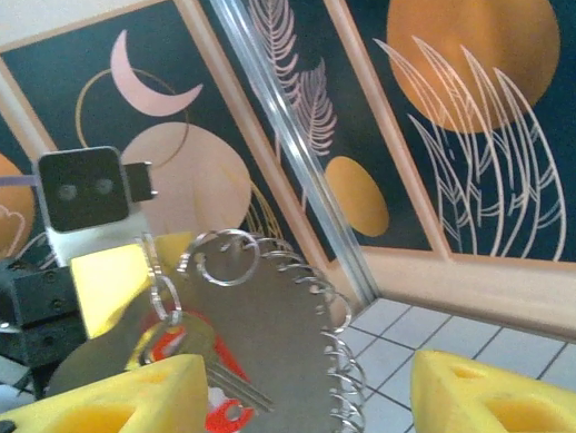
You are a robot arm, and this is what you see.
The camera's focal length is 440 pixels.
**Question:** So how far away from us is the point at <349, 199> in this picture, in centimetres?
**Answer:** 89.1 cm

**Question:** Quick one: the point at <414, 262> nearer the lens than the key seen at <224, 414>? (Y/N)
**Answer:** N

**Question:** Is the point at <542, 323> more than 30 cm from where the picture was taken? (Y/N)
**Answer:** Y

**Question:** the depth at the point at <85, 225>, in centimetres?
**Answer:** 23.3 cm

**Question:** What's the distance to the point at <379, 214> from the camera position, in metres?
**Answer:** 0.837 m

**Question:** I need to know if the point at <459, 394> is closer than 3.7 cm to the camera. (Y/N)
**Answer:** N

